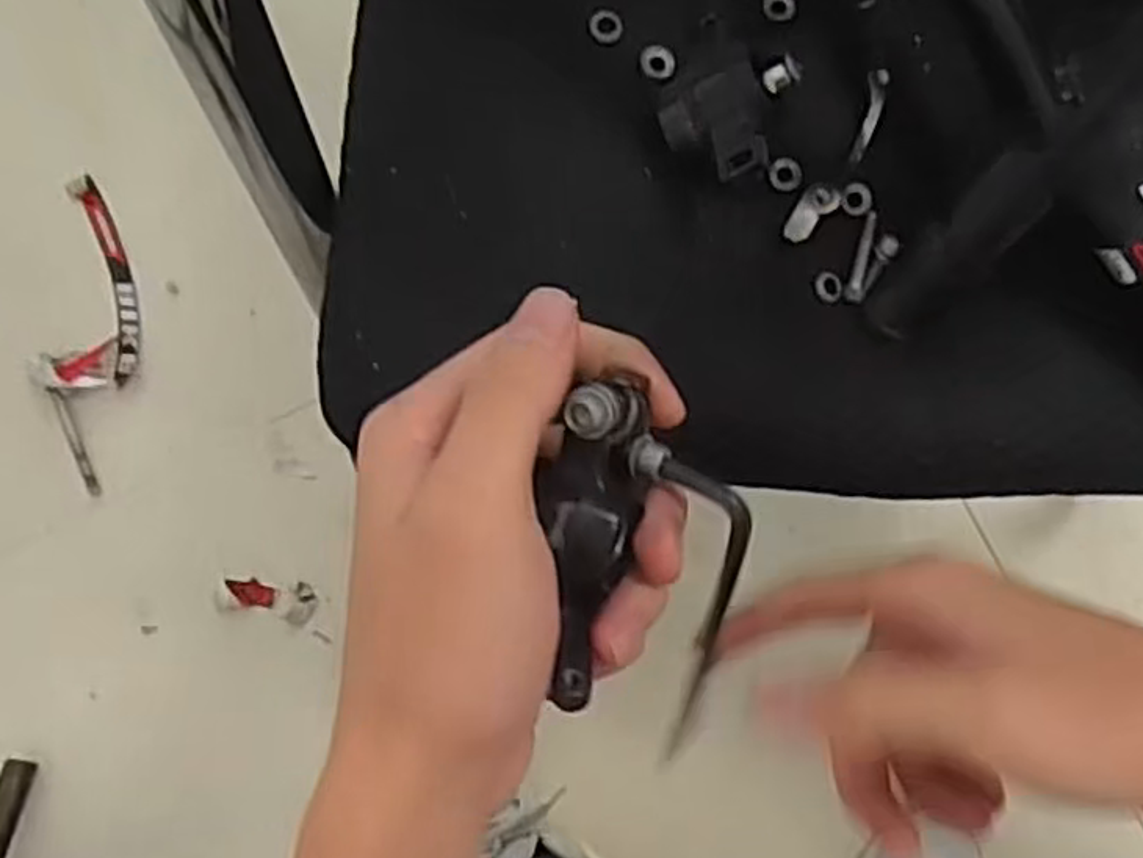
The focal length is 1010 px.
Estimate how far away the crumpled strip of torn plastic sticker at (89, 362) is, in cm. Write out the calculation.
Opposite edges: (81, 176), (95, 497)
True size ≈ 24.5 cm
Size in the image = √((95 - 81)² + (497 - 176)²) = 321 px
Depth = focal length · true size / size in the image = 1010 · 24.5 / 321 = 77.1 cm
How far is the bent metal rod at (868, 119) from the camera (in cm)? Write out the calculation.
Opposite edges: (883, 69), (857, 167)
True size ≈ 3.7 cm
Size in the image = √((883 - 857)² + (167 - 69)²) = 101 px
Depth = focal length · true size / size in the image = 1010 · 3.7 / 101 = 37.0 cm
